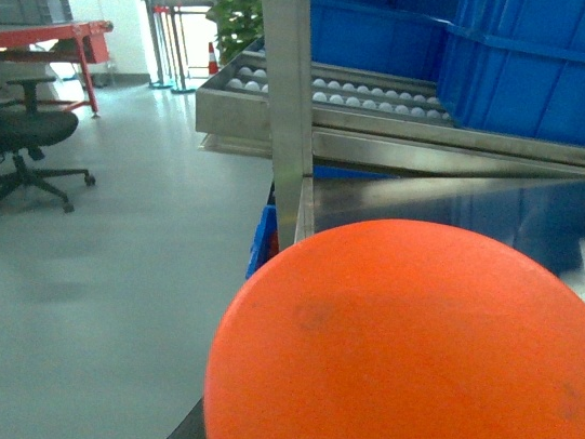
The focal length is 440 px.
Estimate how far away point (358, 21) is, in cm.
112.1
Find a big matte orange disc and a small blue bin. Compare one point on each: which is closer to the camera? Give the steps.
Big matte orange disc: at (397, 357), depth ≈ 6.5 cm
Small blue bin: at (399, 32), depth ≈ 114.5 cm
Compare the depths: 6.5 < 114.5
Closer to the camera: big matte orange disc
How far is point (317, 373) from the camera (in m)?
0.06
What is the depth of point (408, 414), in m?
0.06
